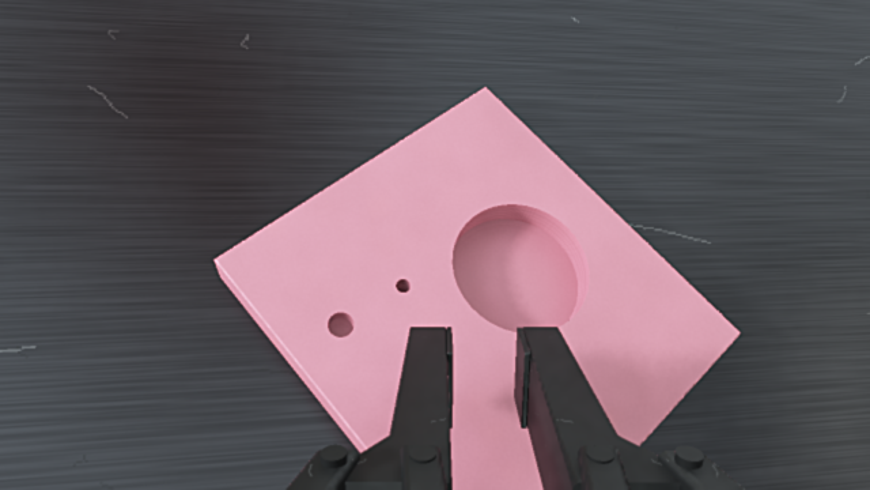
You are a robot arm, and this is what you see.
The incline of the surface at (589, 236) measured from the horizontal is 0°.
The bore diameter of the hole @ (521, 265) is 46 millimetres.
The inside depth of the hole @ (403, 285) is 8 millimetres.
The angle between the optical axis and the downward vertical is 28°.
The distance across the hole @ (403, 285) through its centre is 5 millimetres.
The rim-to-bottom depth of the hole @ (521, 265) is 11 millimetres.
